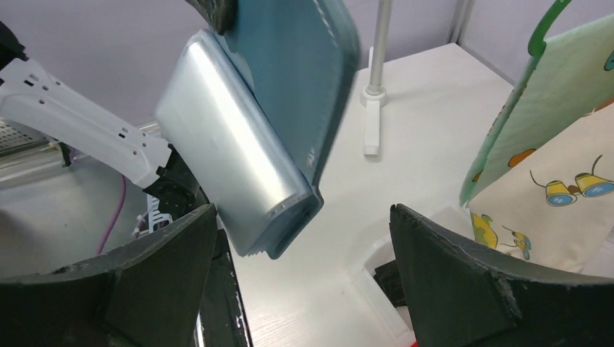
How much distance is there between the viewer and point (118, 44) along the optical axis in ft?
1.991

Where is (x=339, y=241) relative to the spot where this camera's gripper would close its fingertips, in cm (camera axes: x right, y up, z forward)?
(5.7, -9.3, 36.2)

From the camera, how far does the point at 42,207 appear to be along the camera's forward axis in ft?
1.992

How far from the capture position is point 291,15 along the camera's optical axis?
7.3cm

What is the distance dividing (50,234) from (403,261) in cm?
67.5

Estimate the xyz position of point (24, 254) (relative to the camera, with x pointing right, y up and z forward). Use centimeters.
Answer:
(-49.3, -14.1, 54.4)

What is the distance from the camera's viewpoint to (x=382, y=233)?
20.21 inches

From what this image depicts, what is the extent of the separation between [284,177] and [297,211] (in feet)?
0.047

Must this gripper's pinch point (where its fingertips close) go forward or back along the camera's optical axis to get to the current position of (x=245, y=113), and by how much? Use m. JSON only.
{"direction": "back", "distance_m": 0.023}

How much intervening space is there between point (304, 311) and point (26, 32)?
2.184 feet

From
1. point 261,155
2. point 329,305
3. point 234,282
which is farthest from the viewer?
point 234,282

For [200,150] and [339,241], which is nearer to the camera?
[200,150]

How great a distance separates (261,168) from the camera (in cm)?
12.2

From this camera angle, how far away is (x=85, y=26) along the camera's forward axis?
1.857 ft

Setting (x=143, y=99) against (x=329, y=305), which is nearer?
(x=329, y=305)

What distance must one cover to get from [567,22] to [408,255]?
2.375ft

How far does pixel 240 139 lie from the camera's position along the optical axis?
0.414ft

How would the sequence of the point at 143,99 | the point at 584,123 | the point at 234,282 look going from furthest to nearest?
the point at 143,99, the point at 234,282, the point at 584,123

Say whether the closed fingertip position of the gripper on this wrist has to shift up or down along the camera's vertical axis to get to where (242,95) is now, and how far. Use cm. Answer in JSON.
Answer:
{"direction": "up", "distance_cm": 4.9}

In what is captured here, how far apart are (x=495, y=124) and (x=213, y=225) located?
31.2 centimetres

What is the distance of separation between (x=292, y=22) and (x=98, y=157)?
1.379 feet

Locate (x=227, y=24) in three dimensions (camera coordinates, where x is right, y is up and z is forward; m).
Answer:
(-0.029, 0.056, 0.115)

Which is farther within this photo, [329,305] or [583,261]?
[329,305]

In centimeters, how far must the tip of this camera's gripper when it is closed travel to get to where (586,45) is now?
28.6

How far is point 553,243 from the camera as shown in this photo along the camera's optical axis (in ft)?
0.902

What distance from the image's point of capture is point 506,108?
30.6 cm

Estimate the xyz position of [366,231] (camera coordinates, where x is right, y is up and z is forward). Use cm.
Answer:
(10.0, -9.5, 51.8)
